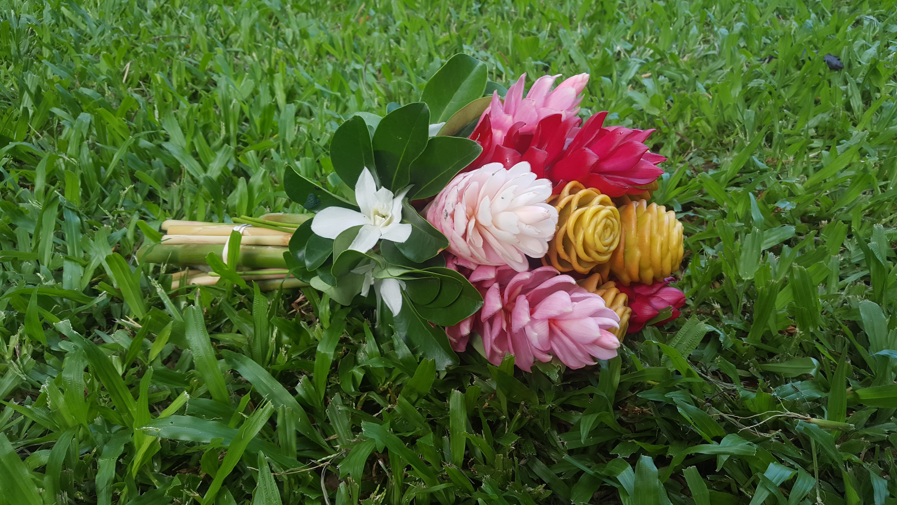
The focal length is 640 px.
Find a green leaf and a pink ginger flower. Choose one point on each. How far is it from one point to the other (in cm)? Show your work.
Green leaf: at (273, 393), depth ≈ 53.7 cm
Pink ginger flower: at (538, 319), depth ≈ 45.8 cm
Gap across the image ≈ 22.3 cm
Depth gap = 53.7 − 45.8 = 7.9 cm
Straight-line distance = √(gap across the image² + depth gap²) = √(22.3² + 7.9²) = 23.7 cm
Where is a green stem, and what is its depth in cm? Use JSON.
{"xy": [204, 249], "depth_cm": 65.9}
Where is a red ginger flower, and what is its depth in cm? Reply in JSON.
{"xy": [575, 152], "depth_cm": 49.1}
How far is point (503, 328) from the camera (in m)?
0.482
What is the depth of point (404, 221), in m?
0.500
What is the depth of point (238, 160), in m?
0.846
